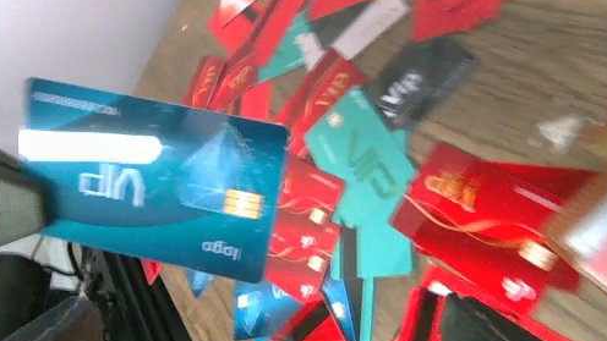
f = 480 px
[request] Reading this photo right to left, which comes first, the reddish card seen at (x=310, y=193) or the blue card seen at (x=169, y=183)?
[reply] The reddish card
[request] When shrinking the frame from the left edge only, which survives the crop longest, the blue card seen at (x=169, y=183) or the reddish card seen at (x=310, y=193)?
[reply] The reddish card
